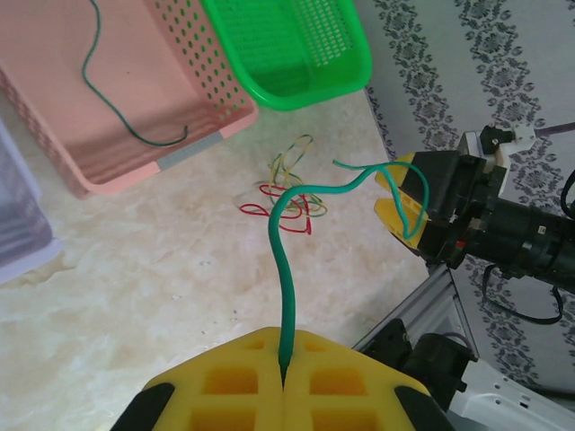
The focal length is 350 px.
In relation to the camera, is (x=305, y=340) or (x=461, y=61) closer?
(x=305, y=340)

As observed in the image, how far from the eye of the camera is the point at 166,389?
6.3cm

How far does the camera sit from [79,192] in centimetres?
33.6

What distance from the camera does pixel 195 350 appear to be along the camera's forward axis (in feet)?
1.301

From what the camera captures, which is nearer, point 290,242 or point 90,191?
point 90,191

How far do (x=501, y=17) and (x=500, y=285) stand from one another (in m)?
0.481

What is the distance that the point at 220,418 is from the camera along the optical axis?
0.060 metres

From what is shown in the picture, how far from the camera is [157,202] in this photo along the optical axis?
399 millimetres

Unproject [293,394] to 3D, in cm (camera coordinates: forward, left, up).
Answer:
(6.2, -0.2, -3.1)

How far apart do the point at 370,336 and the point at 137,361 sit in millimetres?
366

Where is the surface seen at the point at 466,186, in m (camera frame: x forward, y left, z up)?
(0.283, -0.149, 0.026)

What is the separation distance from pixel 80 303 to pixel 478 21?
0.707m

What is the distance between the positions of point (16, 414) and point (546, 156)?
0.762 metres

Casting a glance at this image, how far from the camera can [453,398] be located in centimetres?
42.6

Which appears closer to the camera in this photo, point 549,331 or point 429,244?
point 429,244

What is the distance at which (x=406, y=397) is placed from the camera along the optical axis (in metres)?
0.061

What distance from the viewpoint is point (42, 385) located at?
0.308 meters
